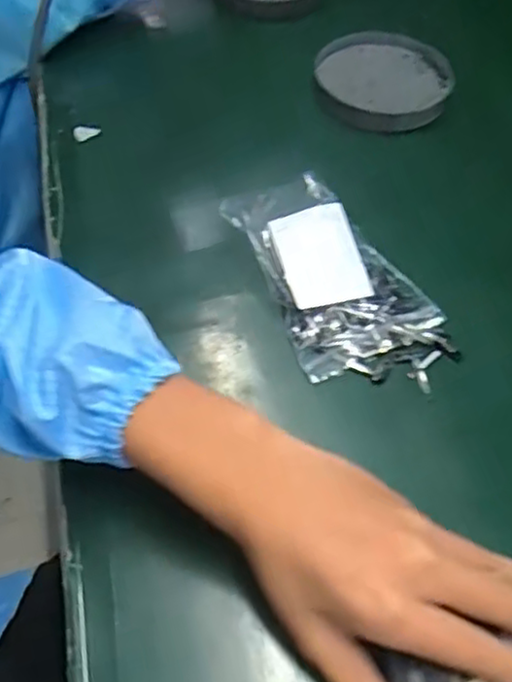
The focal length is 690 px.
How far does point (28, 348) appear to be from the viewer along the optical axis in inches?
12.99

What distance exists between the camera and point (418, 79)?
59.3cm

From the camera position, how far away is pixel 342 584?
10.90 inches

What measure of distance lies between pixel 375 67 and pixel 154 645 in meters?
0.489

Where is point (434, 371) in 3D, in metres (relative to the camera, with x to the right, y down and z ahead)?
(0.110, 0.019, 0.421)

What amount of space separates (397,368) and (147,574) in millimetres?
189

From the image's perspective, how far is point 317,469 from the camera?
1.028 feet

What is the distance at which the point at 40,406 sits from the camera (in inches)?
12.17

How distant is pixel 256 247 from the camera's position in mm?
443

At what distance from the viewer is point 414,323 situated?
1.420 ft

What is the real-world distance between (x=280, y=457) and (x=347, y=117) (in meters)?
0.345

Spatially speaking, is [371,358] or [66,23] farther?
[66,23]

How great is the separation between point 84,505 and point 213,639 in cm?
9.5

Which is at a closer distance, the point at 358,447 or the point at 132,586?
the point at 132,586

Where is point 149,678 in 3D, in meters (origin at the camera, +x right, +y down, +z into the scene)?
(-0.049, 0.156, 0.319)

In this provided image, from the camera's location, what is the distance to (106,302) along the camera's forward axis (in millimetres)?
356

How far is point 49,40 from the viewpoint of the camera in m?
0.610

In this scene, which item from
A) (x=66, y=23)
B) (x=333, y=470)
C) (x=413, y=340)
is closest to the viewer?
(x=333, y=470)

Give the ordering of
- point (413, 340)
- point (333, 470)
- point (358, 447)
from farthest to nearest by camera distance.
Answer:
point (413, 340)
point (358, 447)
point (333, 470)

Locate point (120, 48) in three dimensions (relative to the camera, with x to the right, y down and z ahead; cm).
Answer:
(-12.7, -27.5, 65.2)

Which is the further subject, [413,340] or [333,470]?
[413,340]

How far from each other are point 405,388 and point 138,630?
20.2cm

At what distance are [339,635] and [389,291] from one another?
0.735 feet
